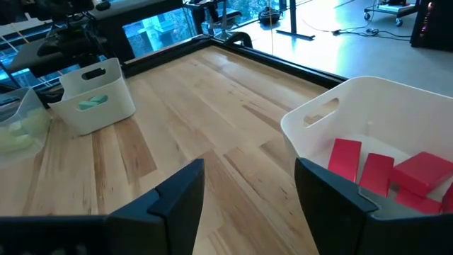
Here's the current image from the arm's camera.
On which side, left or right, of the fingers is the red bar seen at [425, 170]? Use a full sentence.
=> Relative to the gripper, the red bar seen at [425, 170] is on the right.
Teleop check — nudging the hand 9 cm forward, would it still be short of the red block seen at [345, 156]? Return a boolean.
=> True
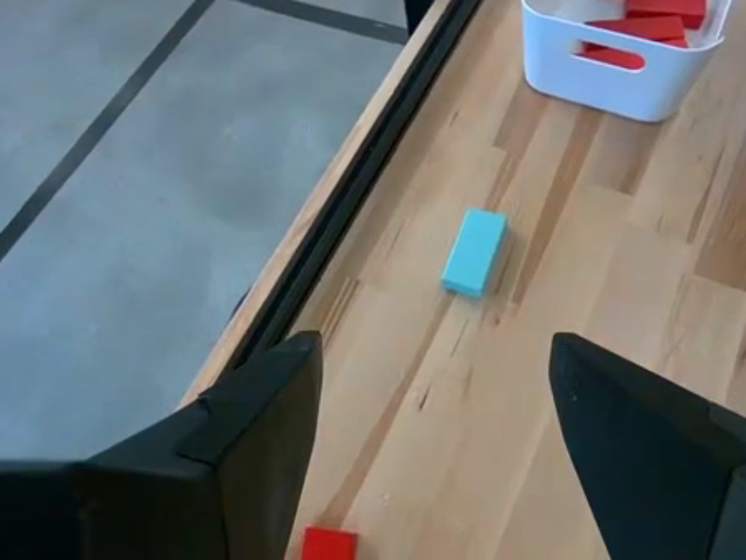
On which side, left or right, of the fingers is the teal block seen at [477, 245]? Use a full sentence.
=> Relative to the gripper, the teal block seen at [477, 245] is on the right.
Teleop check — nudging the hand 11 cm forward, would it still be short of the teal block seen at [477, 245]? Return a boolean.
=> True
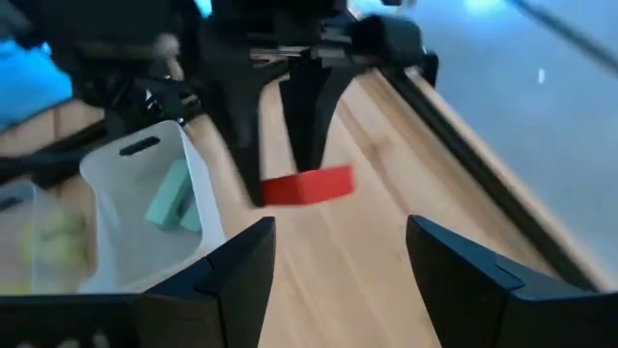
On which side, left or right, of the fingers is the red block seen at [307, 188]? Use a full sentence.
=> Relative to the gripper, the red block seen at [307, 188] is on the left.
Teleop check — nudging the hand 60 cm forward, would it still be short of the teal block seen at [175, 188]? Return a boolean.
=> False
